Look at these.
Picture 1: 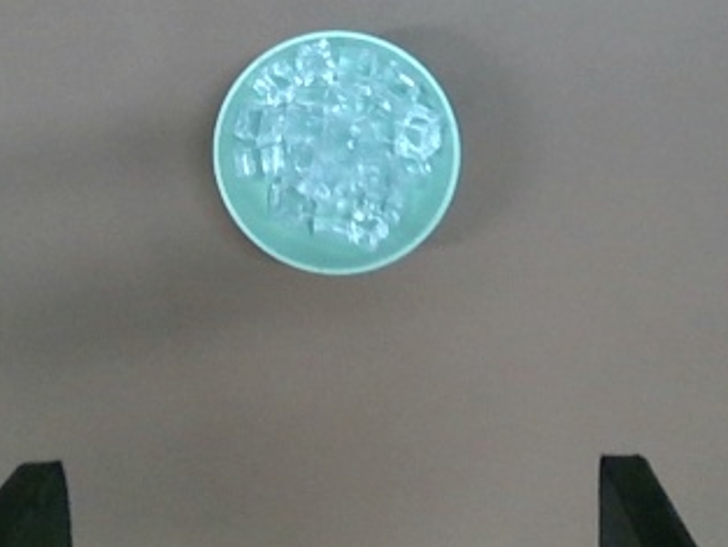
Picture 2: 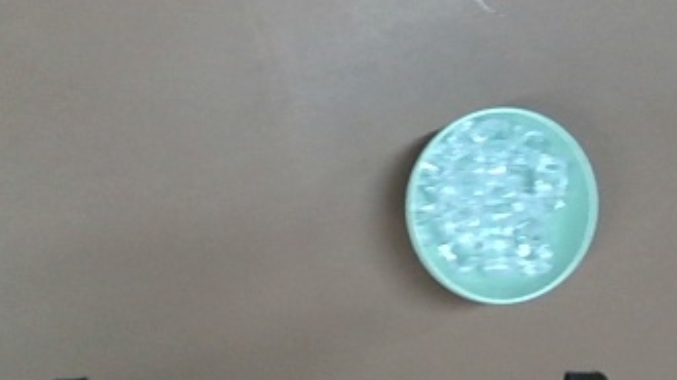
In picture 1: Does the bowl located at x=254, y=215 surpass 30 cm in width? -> no
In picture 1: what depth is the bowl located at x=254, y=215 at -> That's 50 cm.
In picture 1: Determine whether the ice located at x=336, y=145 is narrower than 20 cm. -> yes
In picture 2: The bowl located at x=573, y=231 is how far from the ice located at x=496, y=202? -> About 6 cm apart.
